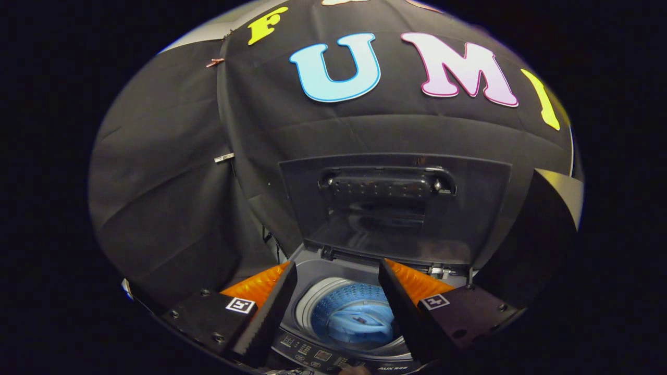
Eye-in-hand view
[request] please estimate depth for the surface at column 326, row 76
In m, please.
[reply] 0.435 metres
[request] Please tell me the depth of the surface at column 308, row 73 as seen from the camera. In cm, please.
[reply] 44.6 centimetres
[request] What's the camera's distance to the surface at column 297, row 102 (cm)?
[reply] 52.5 centimetres
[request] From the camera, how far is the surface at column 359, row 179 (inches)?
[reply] 9.3 inches
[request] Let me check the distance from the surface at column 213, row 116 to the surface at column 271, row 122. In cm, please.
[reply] 37.4 centimetres
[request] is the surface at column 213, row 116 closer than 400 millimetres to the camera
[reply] no
